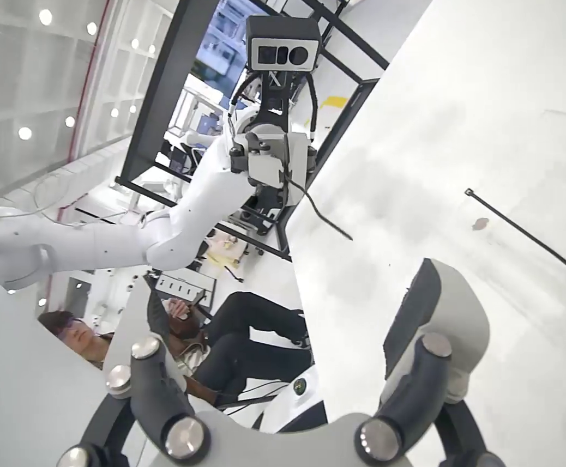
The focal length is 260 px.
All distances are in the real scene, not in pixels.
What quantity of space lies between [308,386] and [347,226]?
0.400 meters

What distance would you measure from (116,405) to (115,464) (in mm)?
15

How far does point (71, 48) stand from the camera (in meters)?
2.712

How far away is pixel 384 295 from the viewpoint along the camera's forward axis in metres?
0.275

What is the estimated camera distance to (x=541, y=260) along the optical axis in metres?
0.168

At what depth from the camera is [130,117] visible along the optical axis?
12.781 ft

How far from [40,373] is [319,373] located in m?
0.348

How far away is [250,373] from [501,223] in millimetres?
795

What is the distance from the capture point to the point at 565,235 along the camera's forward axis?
6.36 inches

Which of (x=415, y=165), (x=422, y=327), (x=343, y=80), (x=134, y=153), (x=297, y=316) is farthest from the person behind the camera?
(x=343, y=80)

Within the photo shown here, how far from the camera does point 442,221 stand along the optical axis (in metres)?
0.260

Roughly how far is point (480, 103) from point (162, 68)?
0.769m

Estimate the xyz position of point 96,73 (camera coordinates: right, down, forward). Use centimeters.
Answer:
(-211.4, -181.3, 303.1)

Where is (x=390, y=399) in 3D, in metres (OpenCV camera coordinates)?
(0.029, 0.044, 0.069)

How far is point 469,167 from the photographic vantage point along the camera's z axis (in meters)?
0.258

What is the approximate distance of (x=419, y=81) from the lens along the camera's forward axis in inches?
15.17

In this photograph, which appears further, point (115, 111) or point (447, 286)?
point (115, 111)

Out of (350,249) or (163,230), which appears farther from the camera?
(163,230)

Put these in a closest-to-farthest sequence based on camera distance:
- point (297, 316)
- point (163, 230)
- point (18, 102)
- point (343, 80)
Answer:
1. point (163, 230)
2. point (297, 316)
3. point (343, 80)
4. point (18, 102)

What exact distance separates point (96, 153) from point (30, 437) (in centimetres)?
405.4

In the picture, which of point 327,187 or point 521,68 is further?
point 327,187

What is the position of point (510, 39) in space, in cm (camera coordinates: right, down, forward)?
(24.5, -21.1, 25.6)

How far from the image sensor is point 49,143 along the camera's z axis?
306.2 cm
